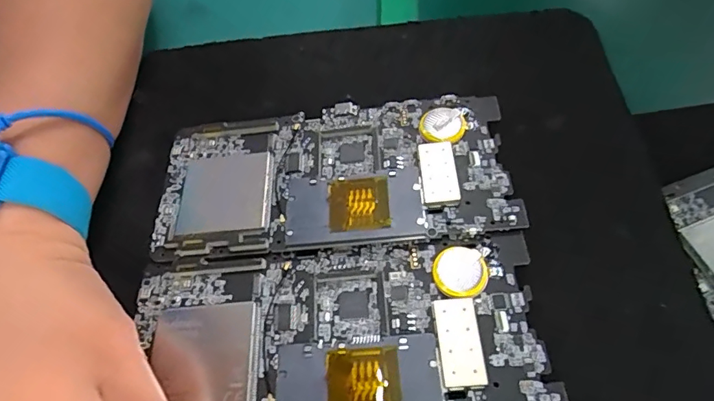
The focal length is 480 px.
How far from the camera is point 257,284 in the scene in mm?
194

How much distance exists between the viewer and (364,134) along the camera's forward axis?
219 millimetres

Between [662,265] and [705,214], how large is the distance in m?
0.067

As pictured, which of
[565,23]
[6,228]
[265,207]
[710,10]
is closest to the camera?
[6,228]

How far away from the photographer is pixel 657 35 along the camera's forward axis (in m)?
0.432

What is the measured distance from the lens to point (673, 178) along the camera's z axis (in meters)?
0.237

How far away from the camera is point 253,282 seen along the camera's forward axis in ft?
0.641

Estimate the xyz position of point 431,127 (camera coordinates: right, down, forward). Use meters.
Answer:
(0.033, -0.033, 0.215)

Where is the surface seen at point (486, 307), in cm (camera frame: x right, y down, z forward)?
(4.7, 3.9, 17.8)

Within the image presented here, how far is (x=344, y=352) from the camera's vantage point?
0.173 meters

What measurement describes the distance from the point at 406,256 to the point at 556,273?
0.060m

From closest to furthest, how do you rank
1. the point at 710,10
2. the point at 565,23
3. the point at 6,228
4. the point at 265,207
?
the point at 6,228
the point at 265,207
the point at 565,23
the point at 710,10

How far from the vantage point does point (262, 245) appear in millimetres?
199

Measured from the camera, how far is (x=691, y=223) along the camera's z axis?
0.763ft

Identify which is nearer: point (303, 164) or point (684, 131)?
point (303, 164)

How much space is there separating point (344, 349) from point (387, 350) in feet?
0.051

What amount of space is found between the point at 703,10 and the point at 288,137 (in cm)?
37.2

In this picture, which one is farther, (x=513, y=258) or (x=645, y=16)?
(x=645, y=16)

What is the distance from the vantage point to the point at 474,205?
196mm

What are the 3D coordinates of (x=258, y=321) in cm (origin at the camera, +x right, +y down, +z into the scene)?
(-3.8, 4.7, 18.6)

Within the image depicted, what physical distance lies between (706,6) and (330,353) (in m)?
0.412

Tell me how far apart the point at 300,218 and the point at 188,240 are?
0.161 ft

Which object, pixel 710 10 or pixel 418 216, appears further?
pixel 710 10
